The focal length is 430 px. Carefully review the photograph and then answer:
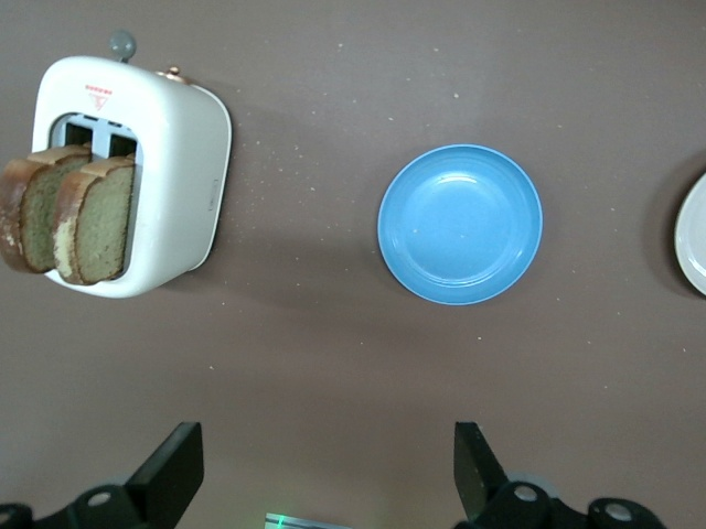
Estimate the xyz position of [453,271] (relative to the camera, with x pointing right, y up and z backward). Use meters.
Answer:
(0.125, -0.003, -0.550)

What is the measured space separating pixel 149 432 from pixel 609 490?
69.4 centimetres

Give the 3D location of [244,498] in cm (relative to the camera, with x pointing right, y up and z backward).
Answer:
(-17.6, -36.0, -66.6)

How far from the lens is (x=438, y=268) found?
55.1 centimetres

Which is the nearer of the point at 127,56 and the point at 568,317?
the point at 127,56

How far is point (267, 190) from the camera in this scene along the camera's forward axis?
1.796 feet

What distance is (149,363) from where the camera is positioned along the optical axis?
2.025 ft

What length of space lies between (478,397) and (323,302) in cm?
25.6

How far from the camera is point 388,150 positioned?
0.528 m

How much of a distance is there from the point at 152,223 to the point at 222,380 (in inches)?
11.70

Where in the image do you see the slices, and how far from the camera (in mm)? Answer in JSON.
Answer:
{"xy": [77, 215], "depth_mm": 328}

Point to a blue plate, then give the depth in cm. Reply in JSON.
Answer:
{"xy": [460, 225], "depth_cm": 53.7}

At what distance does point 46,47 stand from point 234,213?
298 mm

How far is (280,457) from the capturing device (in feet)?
2.111

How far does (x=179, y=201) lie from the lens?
427mm

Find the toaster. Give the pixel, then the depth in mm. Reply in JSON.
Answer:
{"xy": [175, 166], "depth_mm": 404}

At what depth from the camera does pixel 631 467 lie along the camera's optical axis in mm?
615

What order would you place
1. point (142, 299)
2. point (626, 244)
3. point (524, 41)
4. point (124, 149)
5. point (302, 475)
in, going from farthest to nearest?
point (302, 475) → point (142, 299) → point (626, 244) → point (524, 41) → point (124, 149)

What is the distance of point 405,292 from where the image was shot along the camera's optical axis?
1.874 ft

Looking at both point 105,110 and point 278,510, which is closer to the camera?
point 105,110
